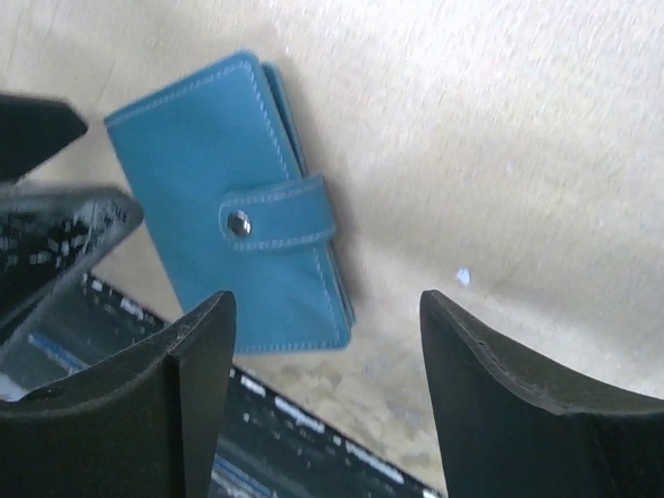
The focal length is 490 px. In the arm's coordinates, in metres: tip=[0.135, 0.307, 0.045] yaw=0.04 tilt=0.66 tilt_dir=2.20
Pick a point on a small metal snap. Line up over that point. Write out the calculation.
Small metal snap: at (237, 221)
Where the gripper would land: (367, 259)
Offset right in the image ≈ -0.042 m
Offset up in the image ≈ 0.015 m
Image right, in the arm's axes = (cos(yaw), sin(yaw)) = (cos(0.04), sin(0.04)) = (0.999, 0.040)
Image up, in the arm's axes = (-sin(yaw), cos(yaw)) = (-0.040, 0.999)
Move = offset right × image right + offset up × image up = -0.042 × (0.999, 0.040) + 0.015 × (-0.040, 0.999) = (-0.043, 0.013) m
Target = tip + move = (0.135, 0.307) + (-0.043, 0.013) = (0.092, 0.320) m
Distance to move = √((-0.043)² + 0.013²) = 0.045 m
Lined up already (within 0.02 m)? 0.045 ≥ 0.02, so no
